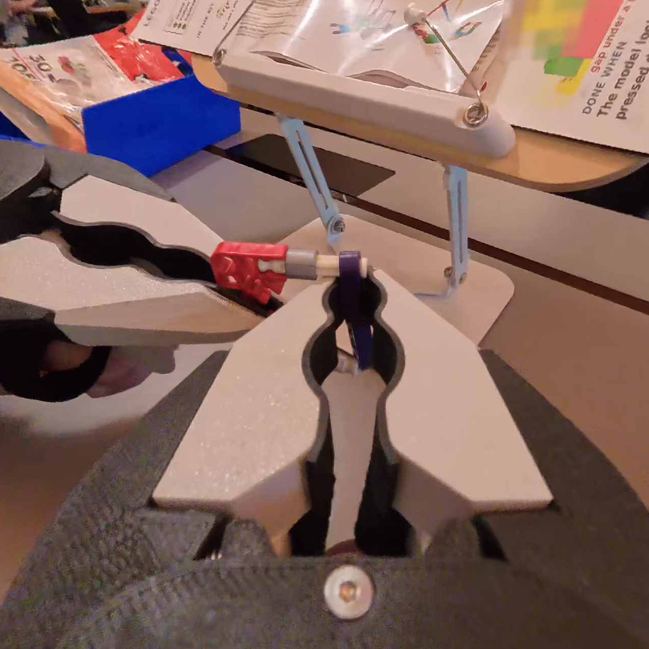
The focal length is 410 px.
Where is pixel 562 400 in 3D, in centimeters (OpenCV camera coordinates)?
(16.7, 5.2, 27.1)

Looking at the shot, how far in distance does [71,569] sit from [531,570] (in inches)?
2.44

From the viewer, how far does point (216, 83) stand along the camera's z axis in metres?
0.305

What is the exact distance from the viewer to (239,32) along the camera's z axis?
0.279 m

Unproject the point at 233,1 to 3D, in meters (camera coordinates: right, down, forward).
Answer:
(-0.065, -0.244, 0.305)

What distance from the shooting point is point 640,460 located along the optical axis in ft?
0.774

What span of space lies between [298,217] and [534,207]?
0.918ft

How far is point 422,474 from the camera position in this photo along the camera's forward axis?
0.067 metres

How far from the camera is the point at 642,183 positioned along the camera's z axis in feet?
3.613

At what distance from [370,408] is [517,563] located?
224 millimetres

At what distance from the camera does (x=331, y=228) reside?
1.324 feet

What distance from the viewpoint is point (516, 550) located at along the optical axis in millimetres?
57

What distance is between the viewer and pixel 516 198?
480 mm

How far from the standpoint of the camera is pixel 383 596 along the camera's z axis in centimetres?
5.1

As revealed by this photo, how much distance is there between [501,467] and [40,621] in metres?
0.067

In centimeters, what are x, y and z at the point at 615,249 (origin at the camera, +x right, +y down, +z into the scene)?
(30.0, -7.7, 39.1)

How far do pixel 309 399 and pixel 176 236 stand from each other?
0.096 metres
